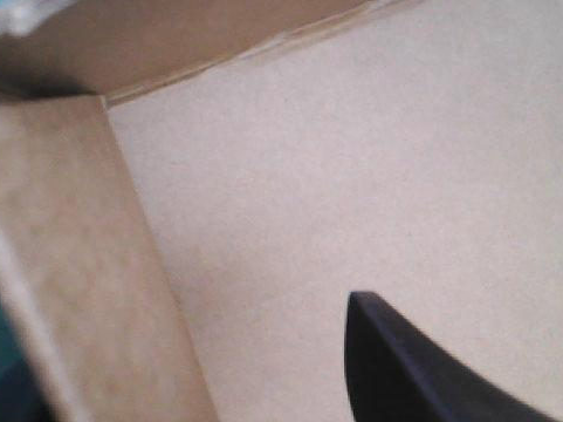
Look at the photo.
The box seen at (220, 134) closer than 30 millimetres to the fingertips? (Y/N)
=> N
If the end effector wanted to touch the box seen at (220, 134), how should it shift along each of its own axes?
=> 2 millimetres to the left, then 28 millimetres up, then 57 millimetres forward
